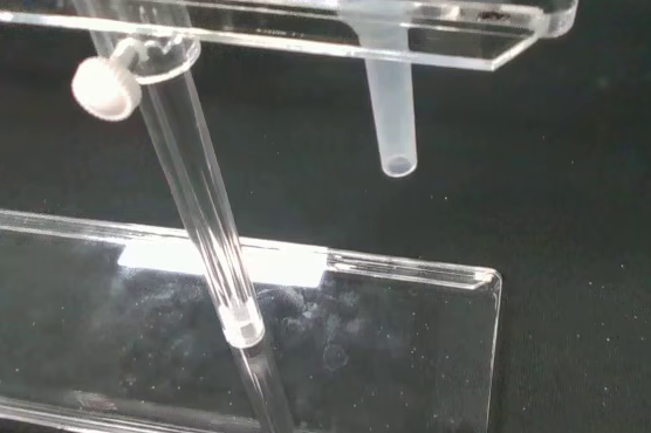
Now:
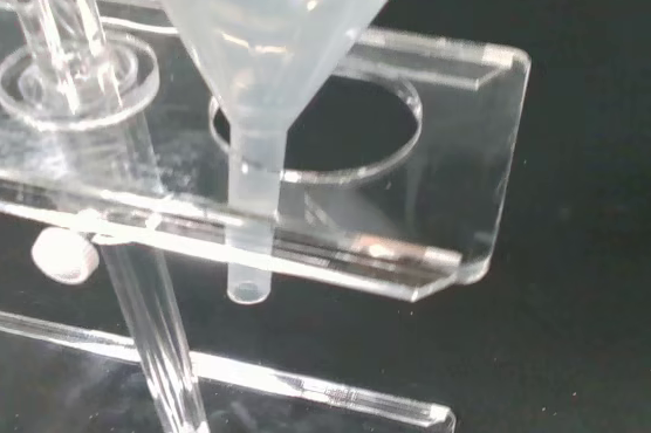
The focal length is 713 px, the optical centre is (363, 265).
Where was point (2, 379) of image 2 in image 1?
[43, 277]
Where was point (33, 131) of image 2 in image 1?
out of view
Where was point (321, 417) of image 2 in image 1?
[366, 287]
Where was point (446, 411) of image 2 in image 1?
[492, 272]
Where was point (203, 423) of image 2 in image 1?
[250, 298]
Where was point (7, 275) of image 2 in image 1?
[31, 179]
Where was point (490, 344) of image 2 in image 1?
[529, 206]
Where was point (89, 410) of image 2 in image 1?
[134, 298]
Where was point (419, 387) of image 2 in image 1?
[461, 253]
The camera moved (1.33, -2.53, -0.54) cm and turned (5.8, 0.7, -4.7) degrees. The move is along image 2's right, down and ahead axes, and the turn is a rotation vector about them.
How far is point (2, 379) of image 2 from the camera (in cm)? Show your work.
Match in image 1: (43, 277)
Lens distortion: small
Without the rotation = (43, 277) rotated by (-5.8, -0.7, 4.7) degrees = (28, 323)
Parallax in y = 323 - 379 = -56 px
Pixels from centre = 323 - 265 = 58 px
Depth = (focal length * move down - pixels from centre * move ahead) / parallax = (713 * (-2.53) - 58 * (-0.54)) / (-56) = (-1803.89 - (-31.32)) / (-56) = -1772.57 / (-56) = 31.7 cm
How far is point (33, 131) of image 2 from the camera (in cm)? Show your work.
Match in image 1: out of view, so can't triangulate
Estimated depth ≈ 14.9 cm
